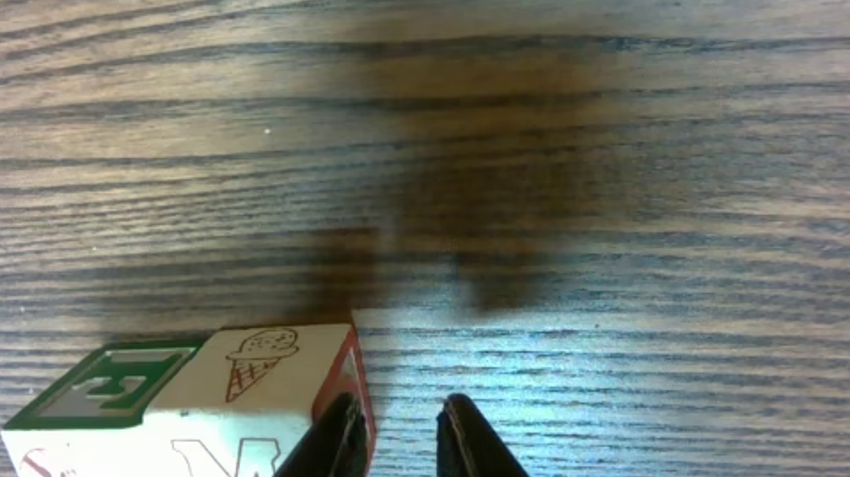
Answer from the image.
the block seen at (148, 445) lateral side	Left
